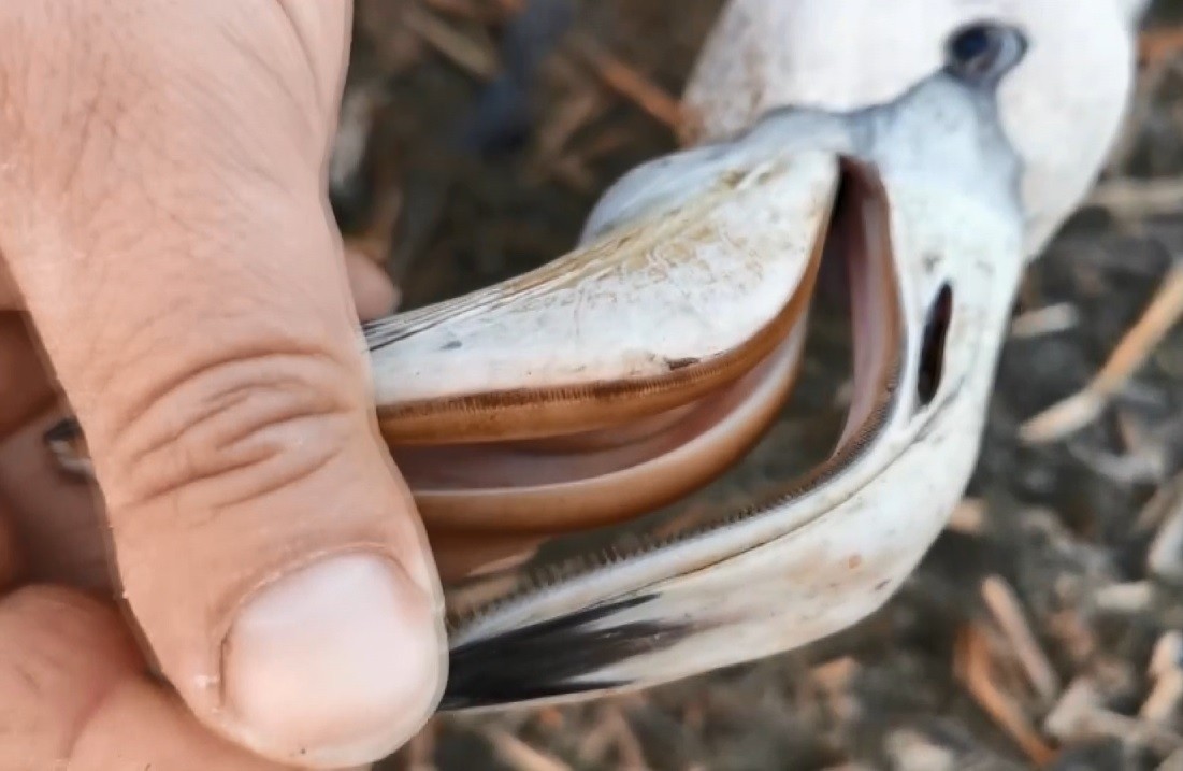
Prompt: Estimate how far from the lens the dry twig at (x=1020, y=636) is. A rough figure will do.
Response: Roughly 11 in from the viewpoint.

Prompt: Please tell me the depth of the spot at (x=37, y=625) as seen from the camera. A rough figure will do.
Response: 7 in.

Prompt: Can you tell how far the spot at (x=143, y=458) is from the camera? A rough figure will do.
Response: Somewhere near 7 in.

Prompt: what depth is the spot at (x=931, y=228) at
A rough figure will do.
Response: Maybe 8 in.

